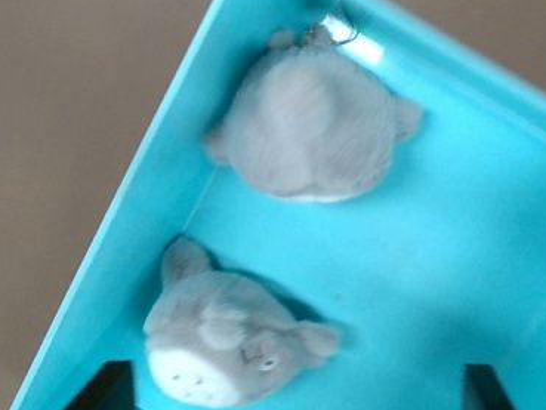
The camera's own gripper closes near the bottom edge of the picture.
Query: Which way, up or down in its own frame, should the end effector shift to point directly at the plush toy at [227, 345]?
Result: Down
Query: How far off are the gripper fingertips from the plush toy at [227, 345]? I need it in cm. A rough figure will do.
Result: Roughly 15 centimeters
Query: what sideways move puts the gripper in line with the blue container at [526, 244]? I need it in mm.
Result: 125 millimeters right
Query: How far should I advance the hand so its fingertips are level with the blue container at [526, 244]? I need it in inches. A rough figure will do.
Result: Roughly 7 inches
